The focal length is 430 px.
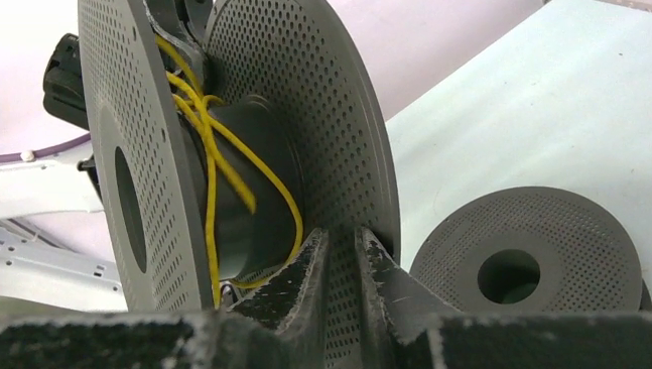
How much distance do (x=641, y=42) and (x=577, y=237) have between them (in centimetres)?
36.5

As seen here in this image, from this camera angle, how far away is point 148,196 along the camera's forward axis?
0.16 m

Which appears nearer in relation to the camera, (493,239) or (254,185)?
(254,185)

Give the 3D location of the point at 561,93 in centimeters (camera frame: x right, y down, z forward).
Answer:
(32.2, -12.4, 57.5)

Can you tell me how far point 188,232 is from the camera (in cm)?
13.5

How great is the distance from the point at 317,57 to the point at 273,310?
0.11 metres

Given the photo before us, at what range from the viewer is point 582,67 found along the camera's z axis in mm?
584

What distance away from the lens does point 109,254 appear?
2.794 feet

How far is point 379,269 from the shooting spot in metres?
0.10

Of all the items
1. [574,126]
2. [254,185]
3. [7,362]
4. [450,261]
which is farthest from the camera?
[574,126]

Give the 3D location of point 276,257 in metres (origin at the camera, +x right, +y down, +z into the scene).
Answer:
(-0.021, 0.032, 0.192)

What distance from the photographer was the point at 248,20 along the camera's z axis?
199 millimetres

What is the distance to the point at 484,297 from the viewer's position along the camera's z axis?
375 millimetres

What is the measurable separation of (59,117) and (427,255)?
364mm

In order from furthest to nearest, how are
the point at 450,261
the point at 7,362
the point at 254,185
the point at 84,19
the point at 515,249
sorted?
1. the point at 450,261
2. the point at 515,249
3. the point at 84,19
4. the point at 254,185
5. the point at 7,362

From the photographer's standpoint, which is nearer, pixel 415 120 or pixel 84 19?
pixel 84 19

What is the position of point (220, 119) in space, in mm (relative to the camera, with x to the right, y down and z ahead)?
(-46, -28, 190)

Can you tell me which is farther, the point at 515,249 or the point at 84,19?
the point at 515,249

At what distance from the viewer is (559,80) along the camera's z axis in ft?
1.96

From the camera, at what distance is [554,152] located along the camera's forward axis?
0.52 meters

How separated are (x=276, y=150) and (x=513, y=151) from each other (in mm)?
458

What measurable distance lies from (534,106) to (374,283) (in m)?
0.58

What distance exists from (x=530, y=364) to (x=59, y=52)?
0.42m
